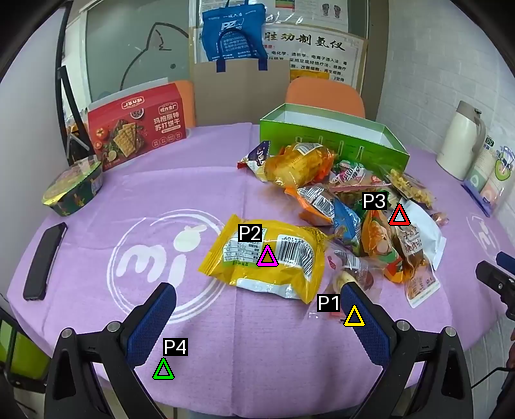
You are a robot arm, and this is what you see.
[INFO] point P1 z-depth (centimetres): 8.8
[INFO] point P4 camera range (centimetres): 11.4
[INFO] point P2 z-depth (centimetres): 15.4
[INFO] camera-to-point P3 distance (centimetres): 21.1
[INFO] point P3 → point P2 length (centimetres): 18.8
